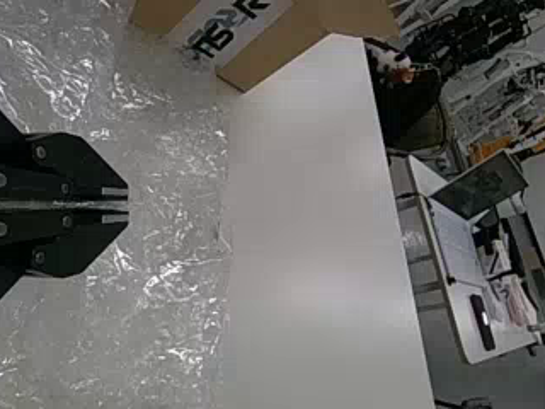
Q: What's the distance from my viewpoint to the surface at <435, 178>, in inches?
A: It's about 48.4 in away.
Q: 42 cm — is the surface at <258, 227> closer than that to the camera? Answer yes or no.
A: Yes
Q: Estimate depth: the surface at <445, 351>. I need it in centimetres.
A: Estimated at 288.5 cm.
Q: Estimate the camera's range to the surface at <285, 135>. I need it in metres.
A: Depth: 0.406 m.
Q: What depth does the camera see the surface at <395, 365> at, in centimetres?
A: About 42.1 cm from the camera.
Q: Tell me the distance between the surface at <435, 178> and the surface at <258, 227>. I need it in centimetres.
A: 106.7 cm
